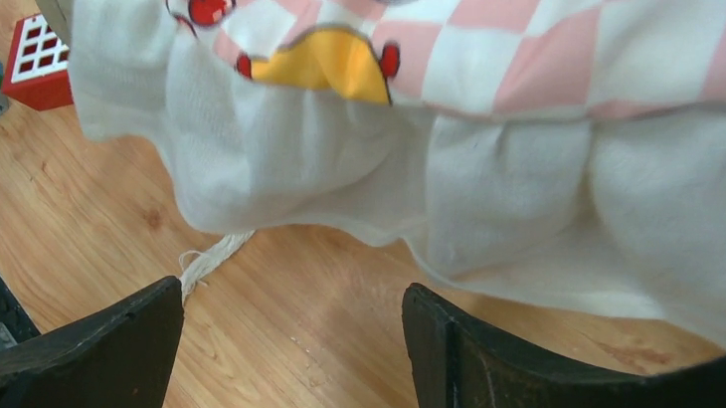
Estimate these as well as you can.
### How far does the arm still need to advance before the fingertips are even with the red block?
8.0in

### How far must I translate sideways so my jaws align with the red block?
left by 7.7in

